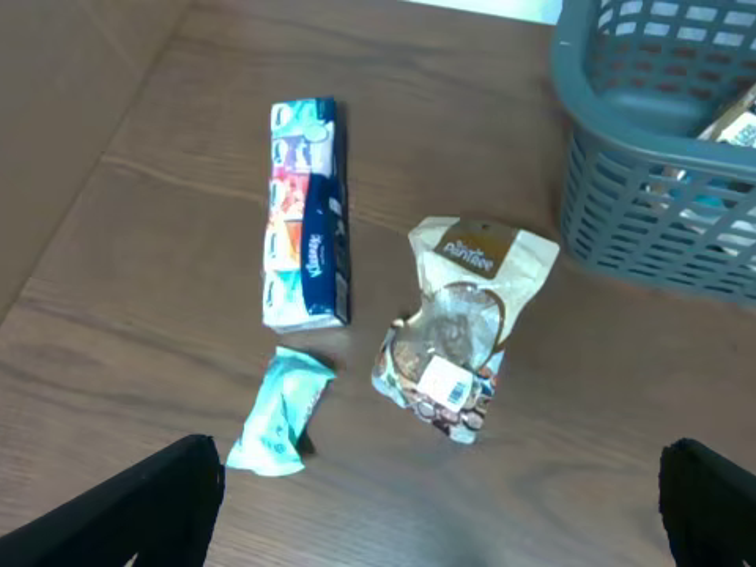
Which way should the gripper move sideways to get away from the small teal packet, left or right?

right

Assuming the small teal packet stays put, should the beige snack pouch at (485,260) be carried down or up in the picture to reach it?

down

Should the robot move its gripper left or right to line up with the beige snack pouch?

right

